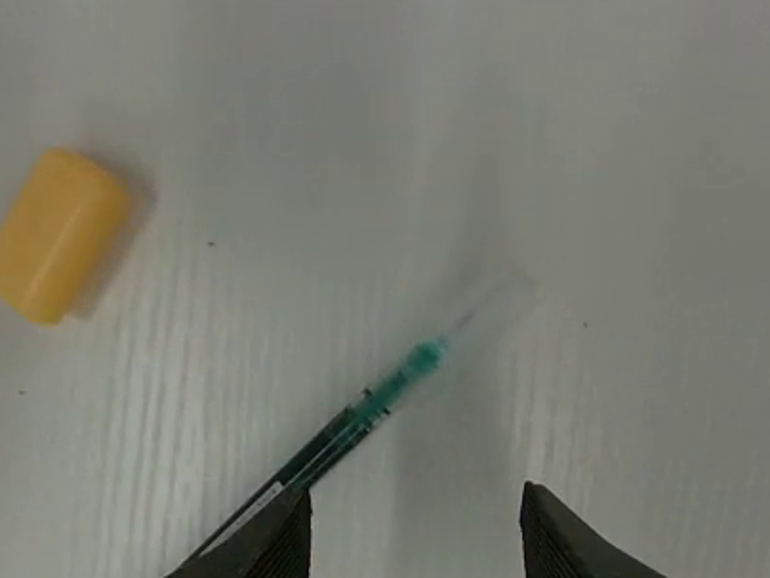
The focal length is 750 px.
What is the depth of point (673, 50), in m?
0.19
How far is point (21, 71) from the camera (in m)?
0.19
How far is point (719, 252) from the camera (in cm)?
19.9
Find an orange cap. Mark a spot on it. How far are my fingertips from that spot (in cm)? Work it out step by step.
Where the fingertips would meet: pixel (411, 504), depth: about 14.9 cm
Orange cap: pixel (63, 222), depth: about 17.9 cm
Ahead = object depth - fingertip depth = 17.9 - 14.9 = 3.0 cm
Right of the fingertips: about -8.5 cm
Down from the fingertips: about -6.4 cm
Total distance = sqrt(ahead^2 + right^2 + down^2) = sqrt(3.0^2 + (-8.5)^2 + (-6.4)^2) = 11.1 cm
